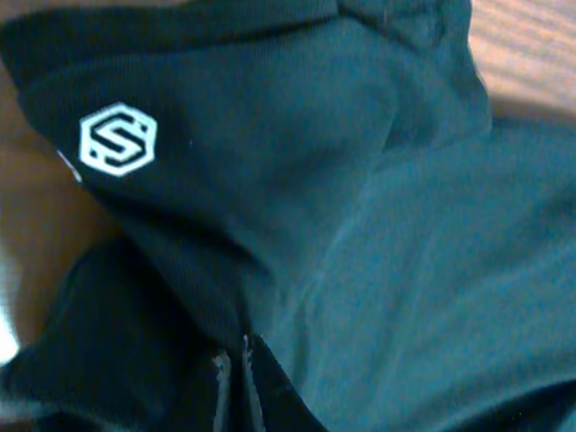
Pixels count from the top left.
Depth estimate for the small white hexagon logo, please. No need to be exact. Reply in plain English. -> Maybe 116 millimetres.
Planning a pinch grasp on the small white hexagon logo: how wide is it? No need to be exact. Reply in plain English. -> It measures about 22 millimetres.
